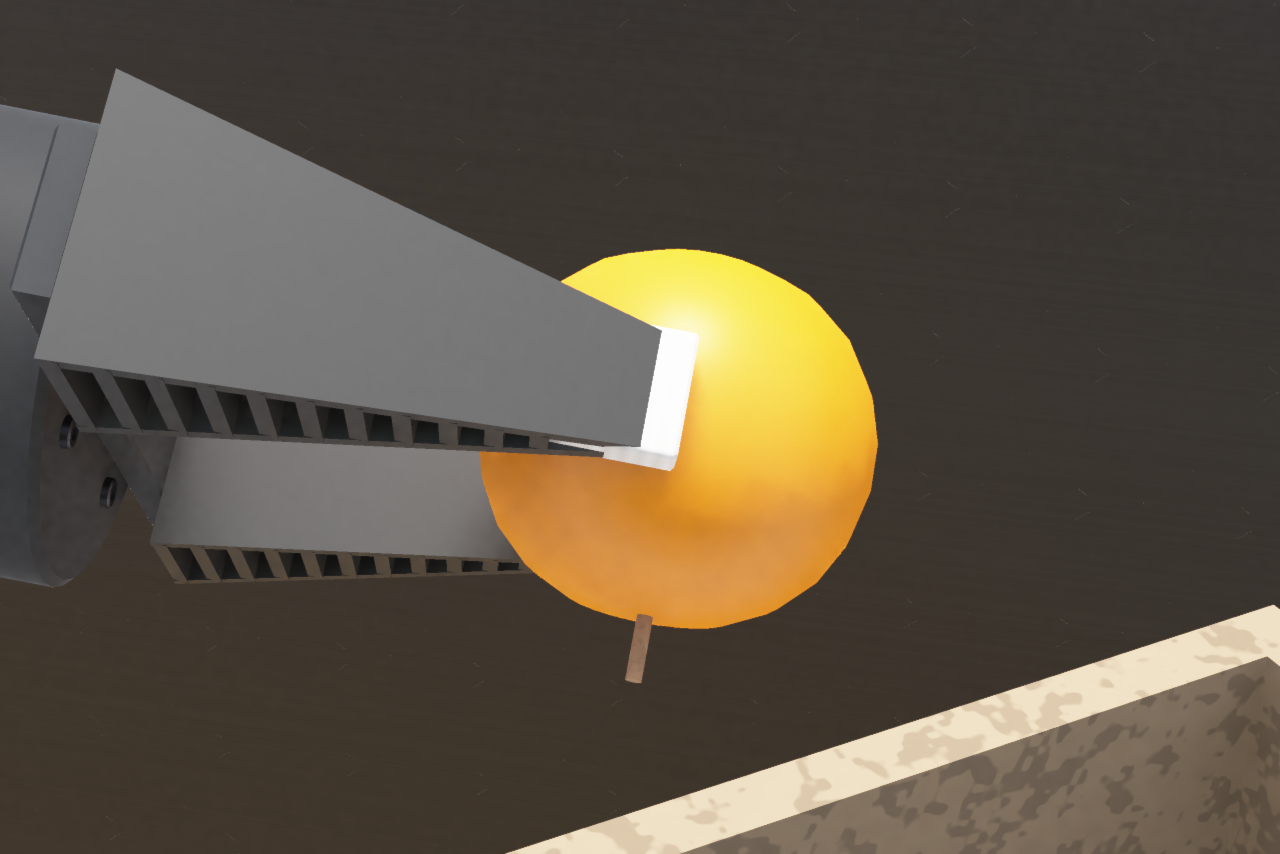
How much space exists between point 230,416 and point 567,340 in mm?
47

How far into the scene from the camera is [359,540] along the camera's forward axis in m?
0.354

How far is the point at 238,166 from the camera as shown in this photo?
275 millimetres

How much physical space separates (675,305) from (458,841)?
20.61 inches

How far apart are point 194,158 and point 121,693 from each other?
1.808 feet

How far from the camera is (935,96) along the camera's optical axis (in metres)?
0.608

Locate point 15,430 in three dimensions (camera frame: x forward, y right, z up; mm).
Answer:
(292, -87, 0)

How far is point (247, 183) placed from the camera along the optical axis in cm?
27.5

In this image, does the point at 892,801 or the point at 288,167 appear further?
the point at 288,167

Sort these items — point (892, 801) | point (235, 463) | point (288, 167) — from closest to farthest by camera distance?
1. point (892, 801)
2. point (288, 167)
3. point (235, 463)

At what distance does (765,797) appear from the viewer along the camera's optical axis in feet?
0.572

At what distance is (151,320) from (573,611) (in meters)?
0.470

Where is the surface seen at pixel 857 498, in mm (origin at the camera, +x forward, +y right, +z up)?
(318, 33, -11)

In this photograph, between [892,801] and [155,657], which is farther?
[155,657]

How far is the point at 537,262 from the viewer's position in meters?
0.661

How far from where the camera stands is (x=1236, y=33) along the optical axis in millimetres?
582

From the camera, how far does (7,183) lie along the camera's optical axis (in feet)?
0.979

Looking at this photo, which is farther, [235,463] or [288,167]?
[235,463]

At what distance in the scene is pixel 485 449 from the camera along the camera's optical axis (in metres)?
0.292

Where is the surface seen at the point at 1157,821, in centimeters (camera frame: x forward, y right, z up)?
(19.7, 4.9, -3.7)

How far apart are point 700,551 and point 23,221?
107mm

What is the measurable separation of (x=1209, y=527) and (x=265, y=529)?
15.47 inches

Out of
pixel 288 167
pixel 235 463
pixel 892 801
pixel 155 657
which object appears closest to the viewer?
pixel 892 801
